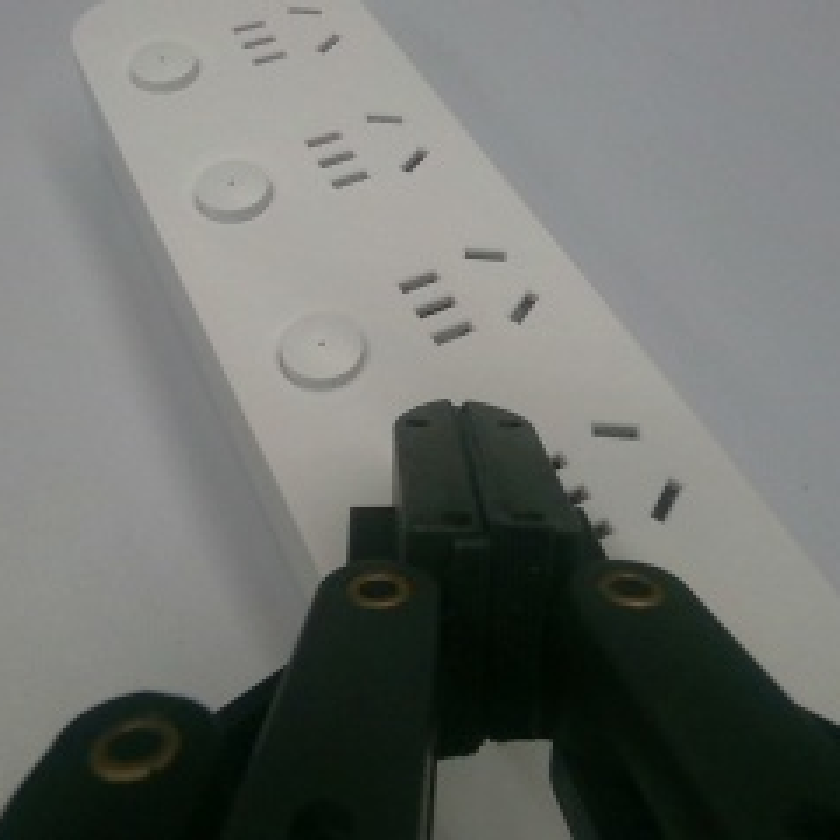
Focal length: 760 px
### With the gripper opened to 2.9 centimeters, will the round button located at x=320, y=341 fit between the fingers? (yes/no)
yes

